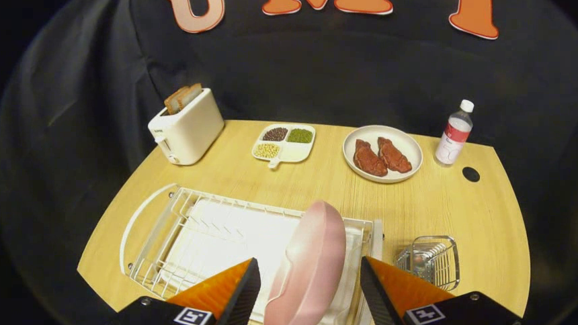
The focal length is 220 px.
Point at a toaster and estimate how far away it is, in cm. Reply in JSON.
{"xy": [187, 127], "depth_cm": 46.7}
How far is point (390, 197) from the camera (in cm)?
41.1
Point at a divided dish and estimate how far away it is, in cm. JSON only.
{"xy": [283, 142], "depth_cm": 54.0}
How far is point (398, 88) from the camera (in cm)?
50.5
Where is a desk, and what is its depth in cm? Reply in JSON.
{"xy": [462, 211], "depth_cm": 36.2}
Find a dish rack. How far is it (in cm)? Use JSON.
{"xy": [187, 238], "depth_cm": 37.9}
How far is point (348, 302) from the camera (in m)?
0.27
